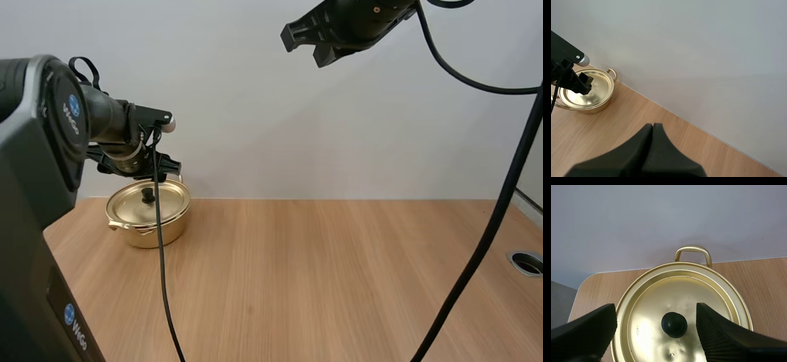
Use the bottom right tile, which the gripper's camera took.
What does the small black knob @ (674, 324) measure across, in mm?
30 millimetres
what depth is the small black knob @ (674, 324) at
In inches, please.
5.8 inches
